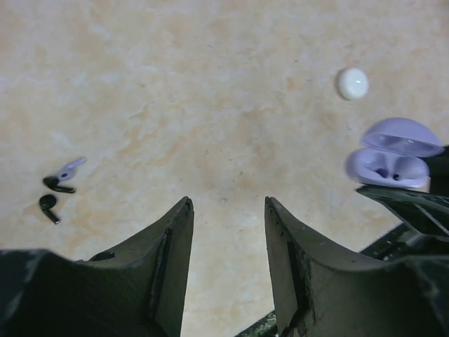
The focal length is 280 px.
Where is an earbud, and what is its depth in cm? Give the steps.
Pixel: (47, 201)
Edges: (46, 194), (50, 220)
Size in the image = √((50 − 46)² + (220 − 194)²) = 26 px
True size ≈ 2.8 cm
Distance = focal length × true size ÷ size in the image = 280 × 2.8 ÷ 26 = 30.2 cm
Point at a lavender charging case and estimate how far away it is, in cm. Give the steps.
Pixel: (389, 161)
Edges: (362, 138), (428, 174)
Size in the image = √((428 − 362)² + (174 − 138)²) = 75 px
True size ≈ 4.8 cm
Distance = focal length × true size ÷ size in the image = 280 × 4.8 ÷ 75 = 17.9 cm
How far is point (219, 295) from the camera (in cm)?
34.7
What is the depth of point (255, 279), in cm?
36.3
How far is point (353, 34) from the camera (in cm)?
44.5
